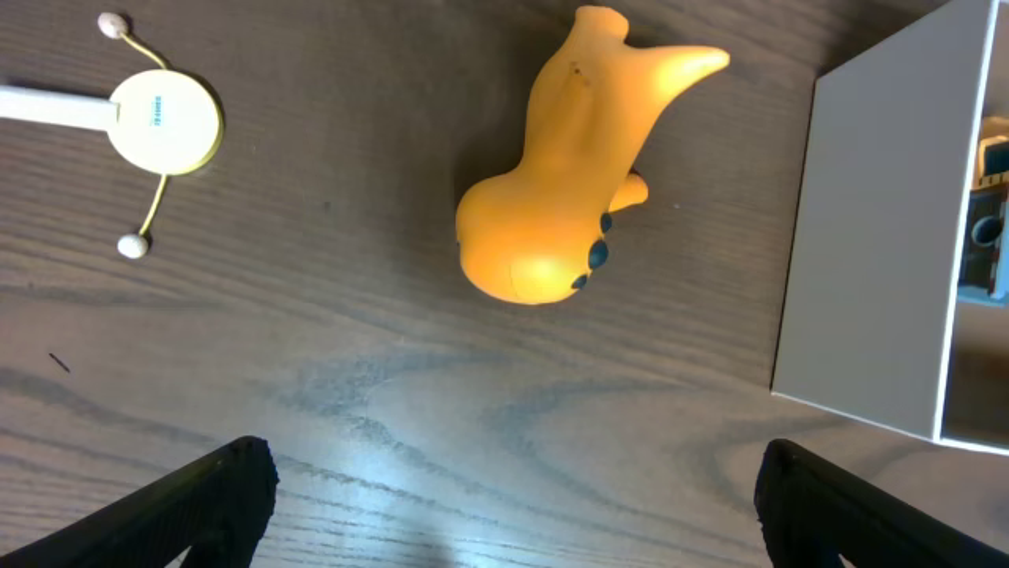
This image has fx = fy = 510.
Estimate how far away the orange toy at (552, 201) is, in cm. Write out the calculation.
Real size ≈ 12.8 cm
Opposite edges: (495, 296), (645, 49)
Apparent size = sqrt((645 - 495)^2 + (296 - 49)^2) = 289 px
Depth = focal length * real size / apparent size = 510 * 12.8 / 289 = 22.6 cm
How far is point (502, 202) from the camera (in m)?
0.218
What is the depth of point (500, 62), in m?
0.277
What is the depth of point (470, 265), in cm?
22.7
